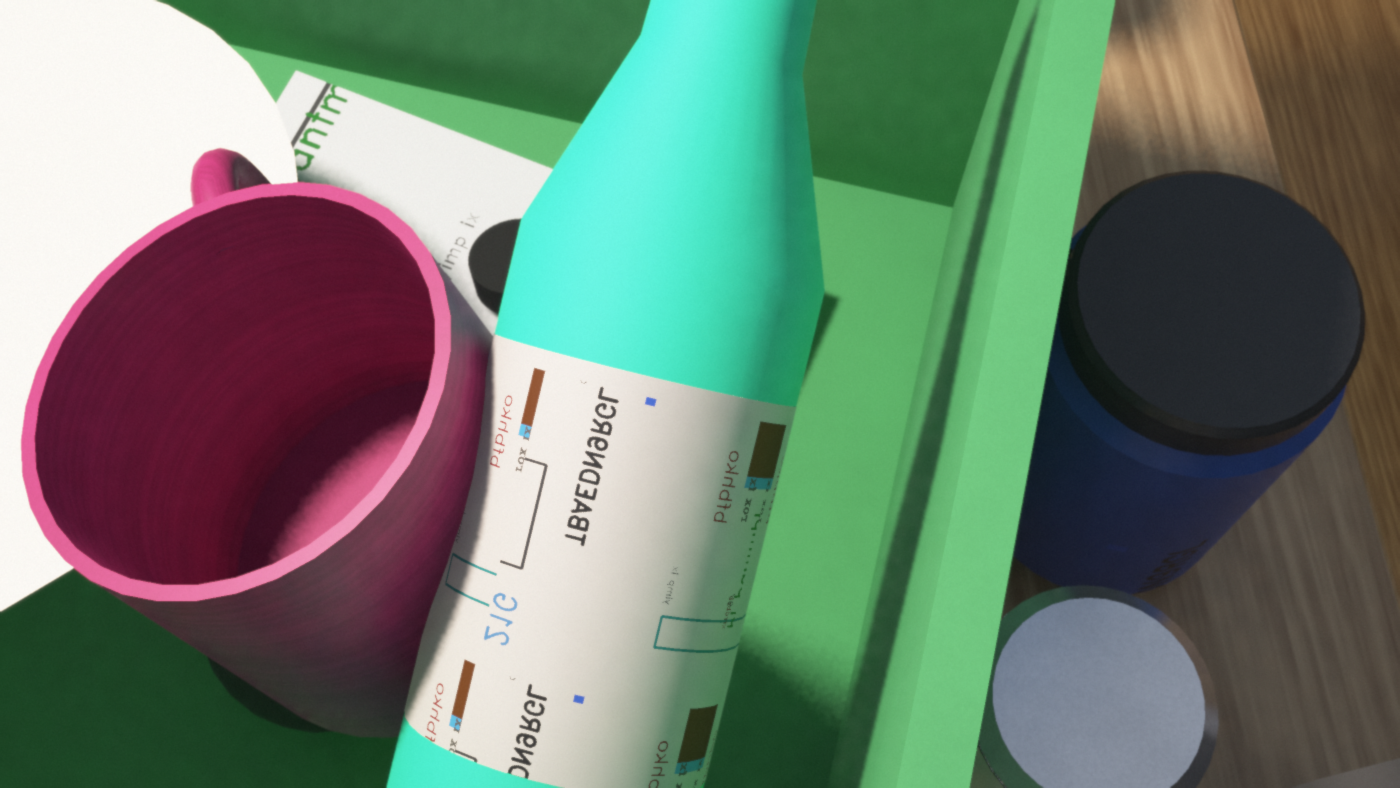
distance from the jar located at (1182, 375) to the mug located at (267, 437) in centimeters? Format: JSON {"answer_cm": 21.2}
From this vantage point, how far off is point (1342, 426) in centimeters? Format: JSON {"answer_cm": 53.9}
Where along the depth axis is the jar located at (1182, 375), counting from the camera in centimeters? Format: JSON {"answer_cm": 40.5}
Depth to the mug located at (267, 437), please. (Unit: centimeters) Format: JSON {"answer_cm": 40.1}
Report the depth value at point (1361, 51). (Unit: centimeters) Format: JSON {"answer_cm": 140.0}
Tell me the distance from the camera to point (333, 425). (Unit: centimeters) Format: JSON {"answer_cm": 40.9}
